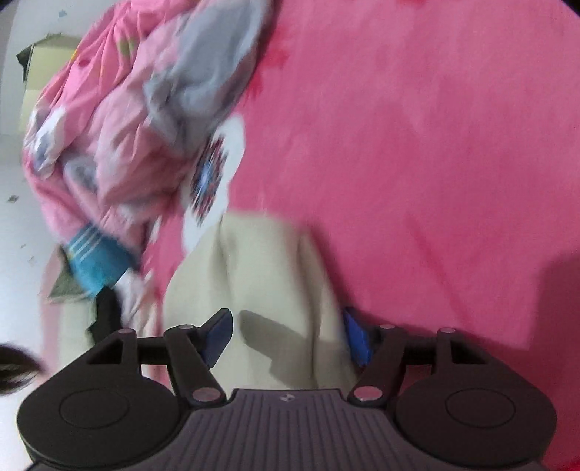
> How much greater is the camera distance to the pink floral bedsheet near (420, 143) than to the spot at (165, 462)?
About 10.6 cm
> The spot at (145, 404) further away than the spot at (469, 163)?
No
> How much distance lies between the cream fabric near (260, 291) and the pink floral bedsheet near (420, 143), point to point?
About 12.0 cm
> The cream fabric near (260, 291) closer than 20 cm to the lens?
Yes
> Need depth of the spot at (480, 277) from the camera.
About 10.3 cm
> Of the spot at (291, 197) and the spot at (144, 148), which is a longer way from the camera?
The spot at (144, 148)
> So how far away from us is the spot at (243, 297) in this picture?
About 14.5 cm
